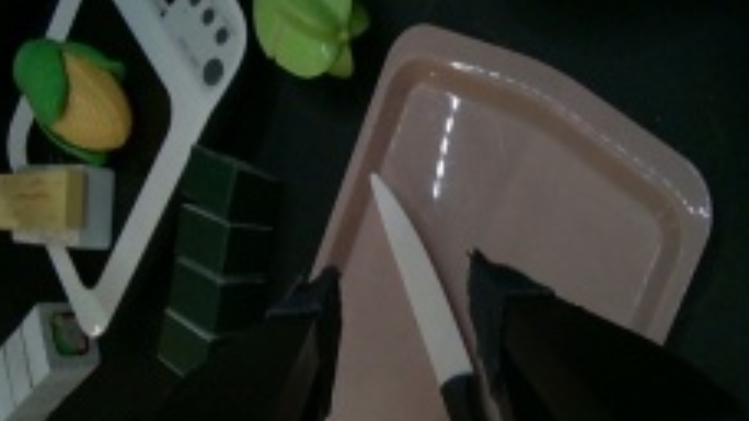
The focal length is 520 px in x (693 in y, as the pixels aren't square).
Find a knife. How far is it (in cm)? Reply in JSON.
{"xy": [448, 356], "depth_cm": 21.4}
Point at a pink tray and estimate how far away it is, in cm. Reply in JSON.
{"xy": [494, 149], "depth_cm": 21.4}
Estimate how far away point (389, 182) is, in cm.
23.6
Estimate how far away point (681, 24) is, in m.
0.19
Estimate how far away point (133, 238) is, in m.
0.29
